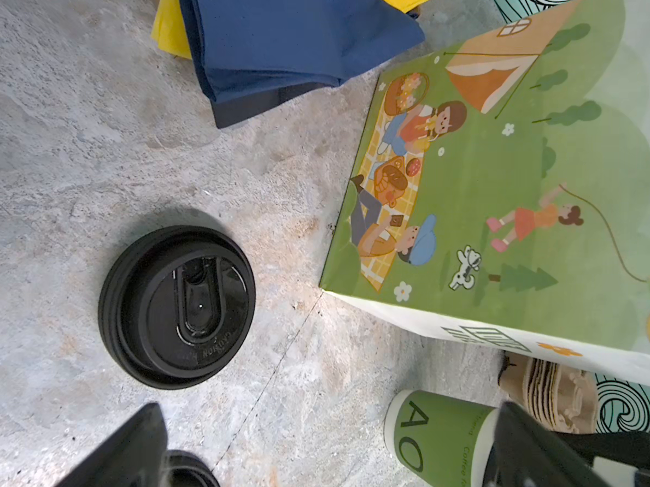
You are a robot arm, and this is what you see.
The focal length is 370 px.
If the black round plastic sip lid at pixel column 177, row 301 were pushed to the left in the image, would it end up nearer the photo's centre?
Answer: no
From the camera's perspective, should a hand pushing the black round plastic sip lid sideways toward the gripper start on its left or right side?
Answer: left
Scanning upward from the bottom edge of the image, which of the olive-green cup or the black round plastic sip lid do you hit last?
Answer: the black round plastic sip lid
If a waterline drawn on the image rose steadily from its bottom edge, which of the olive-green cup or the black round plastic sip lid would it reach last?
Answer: the black round plastic sip lid
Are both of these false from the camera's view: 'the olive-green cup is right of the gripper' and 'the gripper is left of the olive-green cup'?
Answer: no
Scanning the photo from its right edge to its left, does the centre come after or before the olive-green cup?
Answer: after
